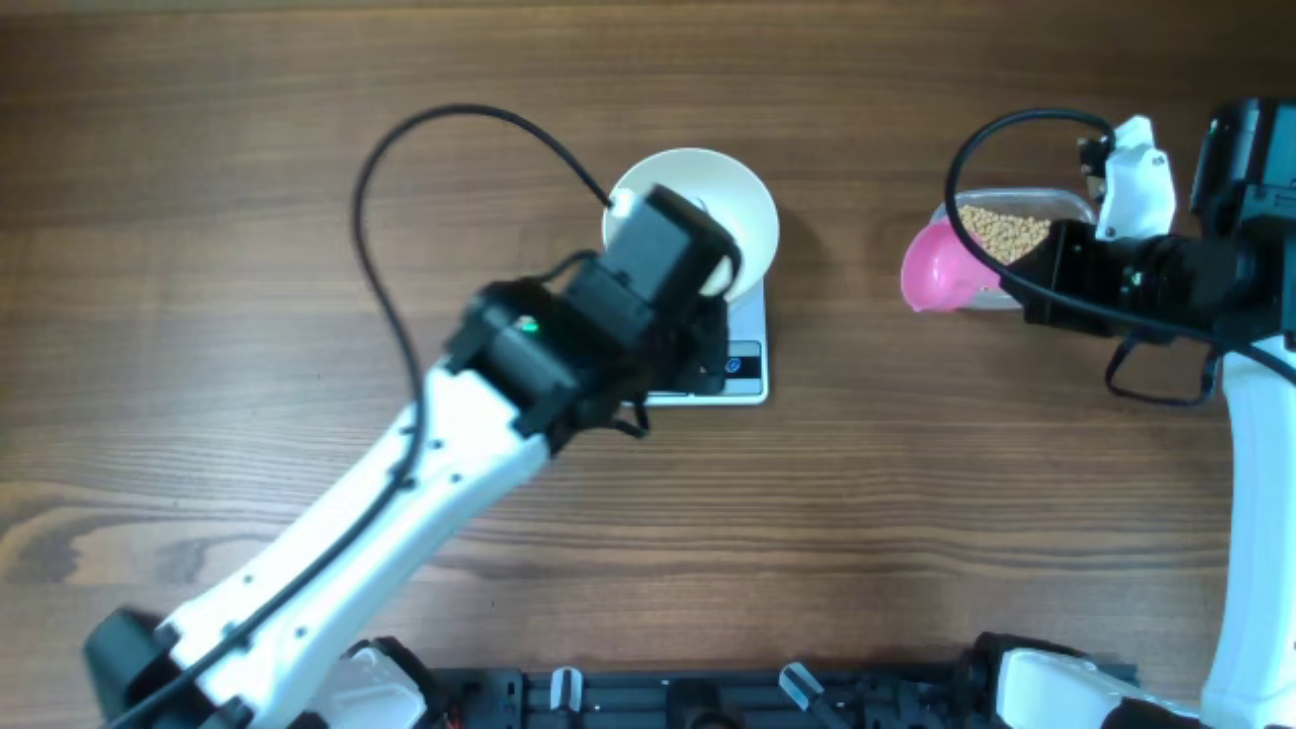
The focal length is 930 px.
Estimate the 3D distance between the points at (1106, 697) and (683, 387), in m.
0.309
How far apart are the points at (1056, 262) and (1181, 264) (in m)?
0.073
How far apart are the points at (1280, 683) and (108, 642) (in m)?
0.491
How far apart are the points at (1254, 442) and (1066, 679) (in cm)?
23.0
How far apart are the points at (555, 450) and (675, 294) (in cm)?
11.0
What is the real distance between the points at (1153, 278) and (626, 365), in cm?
31.3
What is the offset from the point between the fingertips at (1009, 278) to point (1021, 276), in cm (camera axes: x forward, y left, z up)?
-1.4, -0.3, 0.0
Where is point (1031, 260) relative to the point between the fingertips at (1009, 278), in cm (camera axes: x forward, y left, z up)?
-3.3, -0.3, 1.0
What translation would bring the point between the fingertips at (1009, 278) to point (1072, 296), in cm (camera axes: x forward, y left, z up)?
-10.2, 0.0, -2.1
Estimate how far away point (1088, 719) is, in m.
0.540
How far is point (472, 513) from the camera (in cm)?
45.2
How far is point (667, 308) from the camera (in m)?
0.511
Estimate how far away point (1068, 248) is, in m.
0.576
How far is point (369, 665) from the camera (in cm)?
63.7
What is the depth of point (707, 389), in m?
0.608
